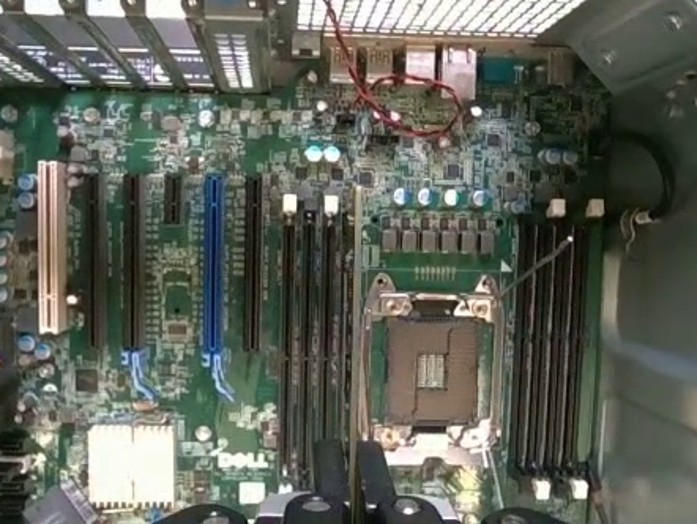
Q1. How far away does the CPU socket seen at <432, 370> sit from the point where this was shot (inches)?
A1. approx. 13.3 in

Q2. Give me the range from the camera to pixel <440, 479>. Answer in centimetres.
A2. approx. 34.2 cm

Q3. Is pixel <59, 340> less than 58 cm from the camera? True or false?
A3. true

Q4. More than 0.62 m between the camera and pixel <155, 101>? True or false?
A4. false

